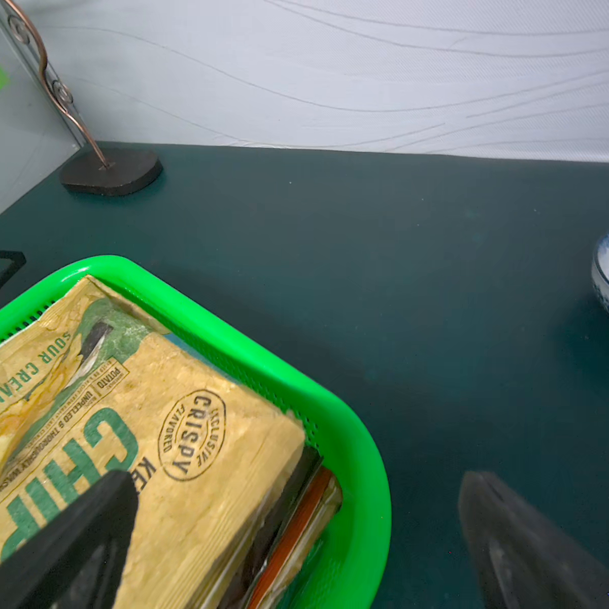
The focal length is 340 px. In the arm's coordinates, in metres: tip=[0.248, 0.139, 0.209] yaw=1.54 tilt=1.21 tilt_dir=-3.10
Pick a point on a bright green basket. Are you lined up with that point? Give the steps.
Bright green basket: at (259, 371)
Going straight down, the gripper lands at: (332, 561)
Offset right in the image ≈ -0.044 m
Offset up in the image ≈ 0.102 m
Image right, in the arm's axes = (cos(yaw), sin(yaw)) = (cos(1.54), sin(1.54)) = (0.031, 1.000)
Image up, in the arm's axes = (-sin(yaw), cos(yaw)) = (-1.000, 0.031)
Move = offset right · image right + offset up · image up = -0.044 · (0.031, 1.000) + 0.102 · (-1.000, 0.031) = (-0.103, -0.041) m
Goal = tip + move = (0.248, 0.139) + (-0.103, -0.041) = (0.145, 0.098) m
Distance to move = √((-0.103)² + (-0.041)²) = 0.111 m
Lined up (within 0.02 m)? 0.111 ≥ 0.02, so no
